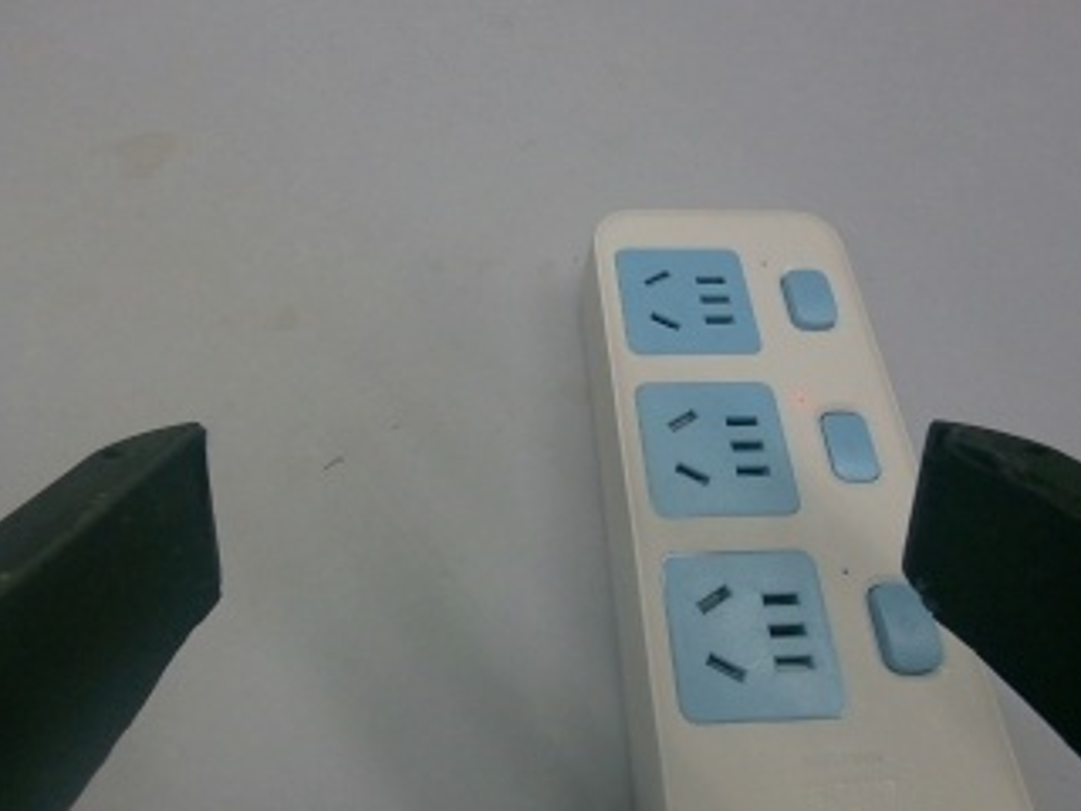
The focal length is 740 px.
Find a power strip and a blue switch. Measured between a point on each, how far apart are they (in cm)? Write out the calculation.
Power strip: pixel (812, 701), depth ≈ 14.4 cm
Blue switch: pixel (907, 630), depth ≈ 15.0 cm
Offset in the image plane ≈ 2.5 cm
Depth offset = 15.0 − 14.4 = 0.6 cm
Total distance = √(offset in the image plane² + depth offset²) = √(2.5² + 0.6²) = 2.6 cm
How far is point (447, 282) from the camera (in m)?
0.227
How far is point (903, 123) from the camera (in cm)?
26.9
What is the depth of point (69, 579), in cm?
6.6
